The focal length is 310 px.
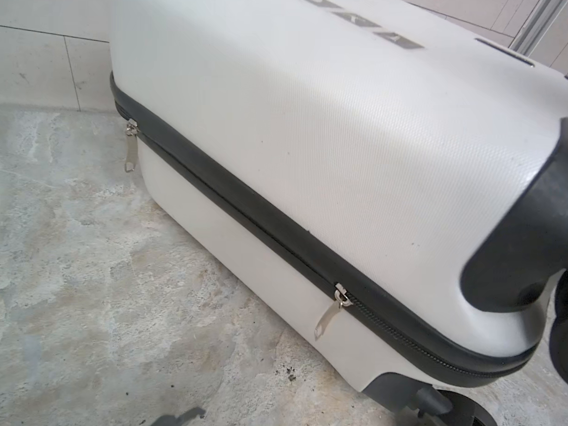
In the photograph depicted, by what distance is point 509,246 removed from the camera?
11.8cm

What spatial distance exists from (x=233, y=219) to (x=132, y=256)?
0.128 m

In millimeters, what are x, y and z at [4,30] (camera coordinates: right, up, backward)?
(-311, 189, -393)

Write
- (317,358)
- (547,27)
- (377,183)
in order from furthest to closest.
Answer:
(547,27) → (317,358) → (377,183)

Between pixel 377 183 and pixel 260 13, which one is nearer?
pixel 377 183

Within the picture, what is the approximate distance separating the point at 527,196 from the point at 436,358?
8.9cm

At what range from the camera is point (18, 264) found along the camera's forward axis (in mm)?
268

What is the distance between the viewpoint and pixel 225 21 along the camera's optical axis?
0.178 meters

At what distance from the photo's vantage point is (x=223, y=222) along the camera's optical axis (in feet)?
0.813

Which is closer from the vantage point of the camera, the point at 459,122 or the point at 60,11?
the point at 459,122

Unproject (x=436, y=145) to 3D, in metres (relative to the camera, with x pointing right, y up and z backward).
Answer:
(0.062, 0.025, -0.125)

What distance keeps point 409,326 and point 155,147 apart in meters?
0.222

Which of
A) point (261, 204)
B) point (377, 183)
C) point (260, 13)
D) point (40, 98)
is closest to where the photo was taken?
point (377, 183)

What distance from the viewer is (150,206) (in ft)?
1.141

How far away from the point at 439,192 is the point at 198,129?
0.154 metres

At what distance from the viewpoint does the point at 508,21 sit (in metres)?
0.621

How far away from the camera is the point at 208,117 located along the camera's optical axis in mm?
203

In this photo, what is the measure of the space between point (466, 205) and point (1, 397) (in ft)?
0.958

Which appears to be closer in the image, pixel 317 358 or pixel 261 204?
pixel 261 204

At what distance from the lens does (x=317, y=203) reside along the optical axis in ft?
0.560

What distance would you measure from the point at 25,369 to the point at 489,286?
291mm

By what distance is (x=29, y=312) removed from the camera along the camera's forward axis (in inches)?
9.54

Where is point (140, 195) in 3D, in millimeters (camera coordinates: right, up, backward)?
(-156, 16, -355)
